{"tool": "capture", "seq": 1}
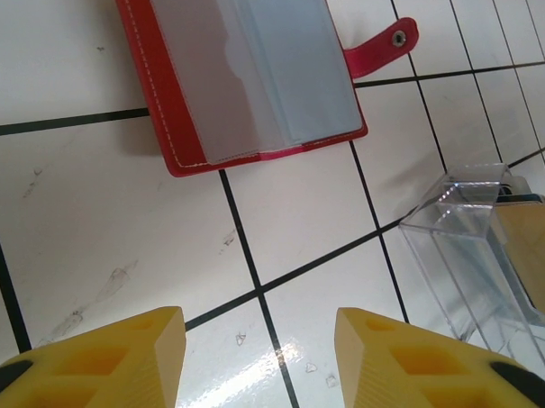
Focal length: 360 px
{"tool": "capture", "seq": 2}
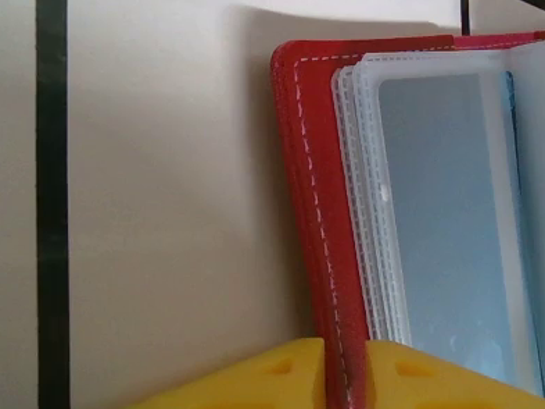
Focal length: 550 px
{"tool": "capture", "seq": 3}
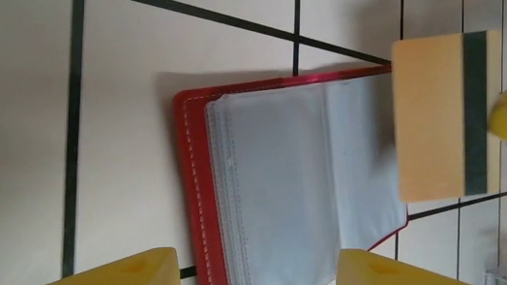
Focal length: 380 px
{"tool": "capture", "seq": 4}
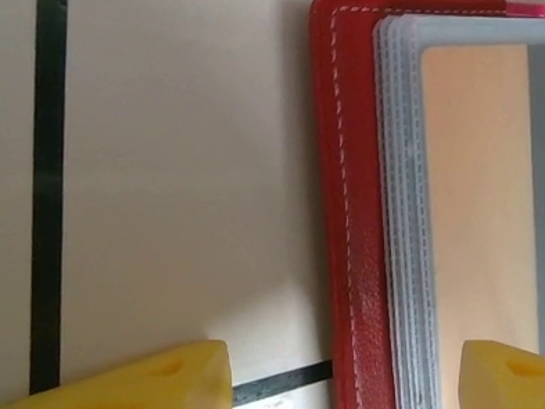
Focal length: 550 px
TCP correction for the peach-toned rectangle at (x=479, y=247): 29 millimeters right, 5 millimeters up
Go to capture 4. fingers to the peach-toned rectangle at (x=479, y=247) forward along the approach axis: 28 millimeters
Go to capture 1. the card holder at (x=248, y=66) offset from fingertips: 5 millimeters left, 49 millimeters up, 132 millimeters forward
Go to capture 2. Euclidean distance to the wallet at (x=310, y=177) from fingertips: 33 millimeters
